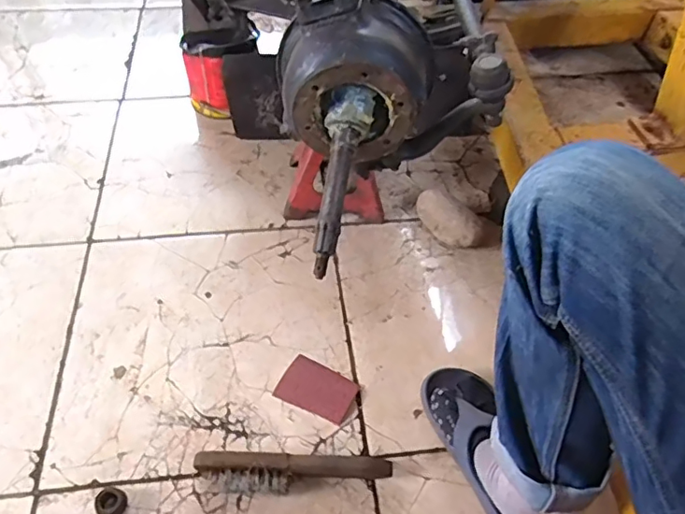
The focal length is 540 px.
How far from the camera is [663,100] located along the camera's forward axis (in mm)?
863

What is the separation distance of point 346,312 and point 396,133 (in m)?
0.298

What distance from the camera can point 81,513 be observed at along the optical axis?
633 millimetres

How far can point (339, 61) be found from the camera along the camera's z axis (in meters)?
0.581

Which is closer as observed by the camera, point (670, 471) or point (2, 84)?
point (670, 471)

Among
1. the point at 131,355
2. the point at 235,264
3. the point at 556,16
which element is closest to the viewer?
the point at 131,355

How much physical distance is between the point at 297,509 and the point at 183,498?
138mm

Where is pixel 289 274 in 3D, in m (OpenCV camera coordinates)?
(-0.086, 0.028, 0.871)

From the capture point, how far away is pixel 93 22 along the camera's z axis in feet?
4.366

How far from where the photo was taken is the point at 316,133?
65.8cm

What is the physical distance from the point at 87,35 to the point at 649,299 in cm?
136.1

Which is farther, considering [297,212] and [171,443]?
[297,212]

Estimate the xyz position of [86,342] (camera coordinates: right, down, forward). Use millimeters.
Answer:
(-367, 123, 773)

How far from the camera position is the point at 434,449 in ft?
2.299

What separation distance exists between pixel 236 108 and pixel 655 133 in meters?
0.713

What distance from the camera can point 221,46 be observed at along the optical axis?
3.286 ft

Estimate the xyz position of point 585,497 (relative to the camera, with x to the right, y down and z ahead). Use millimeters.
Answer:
(222, 220, 499)

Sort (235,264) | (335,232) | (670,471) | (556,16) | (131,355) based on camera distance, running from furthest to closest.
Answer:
1. (556,16)
2. (235,264)
3. (131,355)
4. (335,232)
5. (670,471)

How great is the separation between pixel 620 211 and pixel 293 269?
1.936 ft

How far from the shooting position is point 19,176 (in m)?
0.974

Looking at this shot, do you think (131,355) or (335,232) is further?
(131,355)

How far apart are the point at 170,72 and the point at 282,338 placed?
30.06 inches

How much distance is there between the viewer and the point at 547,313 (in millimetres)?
405
